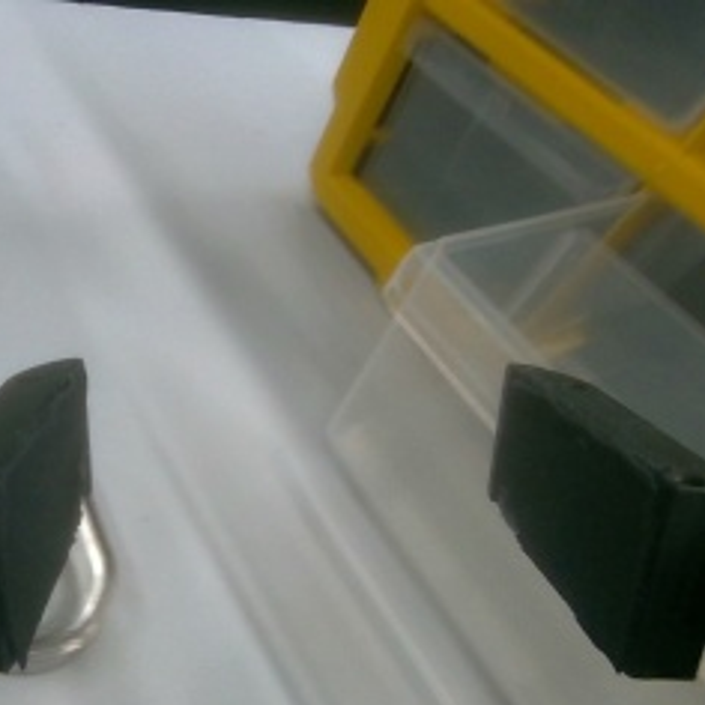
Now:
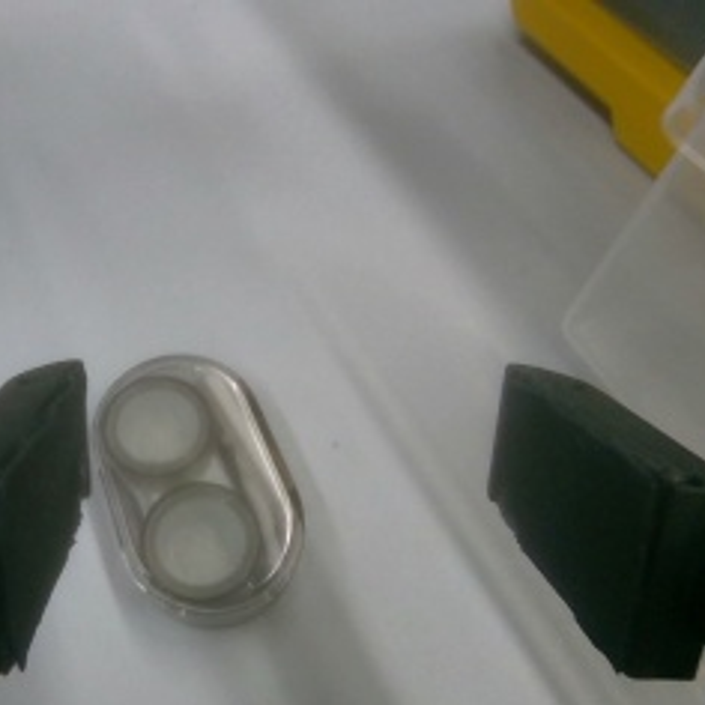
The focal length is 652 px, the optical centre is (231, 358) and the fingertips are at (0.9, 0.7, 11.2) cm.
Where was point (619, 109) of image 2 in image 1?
[382, 276]
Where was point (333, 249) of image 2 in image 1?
[156, 353]
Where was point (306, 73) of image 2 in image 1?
[146, 205]
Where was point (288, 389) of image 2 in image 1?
[107, 468]
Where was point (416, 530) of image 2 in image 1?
[209, 590]
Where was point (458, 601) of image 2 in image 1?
[238, 651]
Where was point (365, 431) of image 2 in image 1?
[172, 506]
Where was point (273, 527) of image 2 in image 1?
[87, 581]
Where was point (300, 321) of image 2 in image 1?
[123, 410]
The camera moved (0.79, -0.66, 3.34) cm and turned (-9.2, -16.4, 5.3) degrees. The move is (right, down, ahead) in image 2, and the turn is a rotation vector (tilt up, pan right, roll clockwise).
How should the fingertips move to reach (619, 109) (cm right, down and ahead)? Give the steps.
In image 1: (382, 276)
Lens distortion: small, but the shift is too small to rely on once the turn is undone
Depth ≈ 22.8 cm
Right of the camera ≈ 13.7 cm
Down from the camera ≈ -8.8 cm
From the fingertips = (right, down, depth) - fingertips = (13.7, -8.8, 22.8) - (0.9, 0.7, 11.2) = (12.8, -9.5, 11.6) cm
Between the fingers? no
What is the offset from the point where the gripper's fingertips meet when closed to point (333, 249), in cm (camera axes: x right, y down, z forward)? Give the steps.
In image 1: (156, 353)
Lens distortion: small
With the camera's turn undone = (156, 353) rotated by (9.2, 16.4, -5.3) degrees = (339, 245)
Shift in x = 339 - 333 = 6 px, too small to triangulate
Depth ≈ 20.7 cm
Right of the camera = (x - centre x) × depth / focal length = (333 - 231) × 20.7 / 652 = 3.2 cm
Down from the camera = (y - centre y) × depth / focal length = (249 - 358) × 20.7 / 652 = -3.5 cm
From the fingertips = (right, down, depth) - fingertips = (3.2, -3.5, 20.7) - (0.9, 0.7, 11.2) = (2.3, -4.2, 9.5) cm
Between the fingers? no
